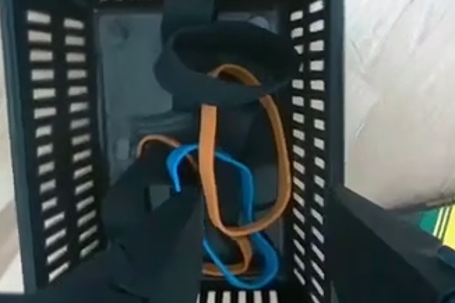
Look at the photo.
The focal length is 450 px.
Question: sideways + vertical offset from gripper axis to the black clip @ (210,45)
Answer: 1.4 centimetres to the left and 2.5 centimetres up.

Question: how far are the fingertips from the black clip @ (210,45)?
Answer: 8.7 centimetres.

